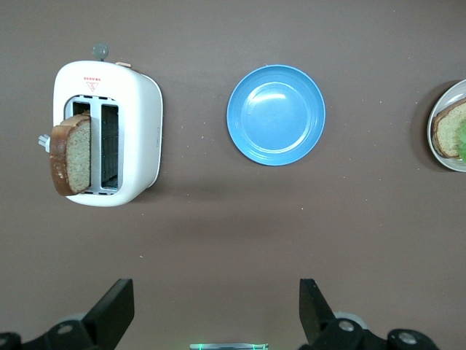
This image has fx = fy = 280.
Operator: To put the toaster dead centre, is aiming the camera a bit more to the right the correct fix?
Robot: no
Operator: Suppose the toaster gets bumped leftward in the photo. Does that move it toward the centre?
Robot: no
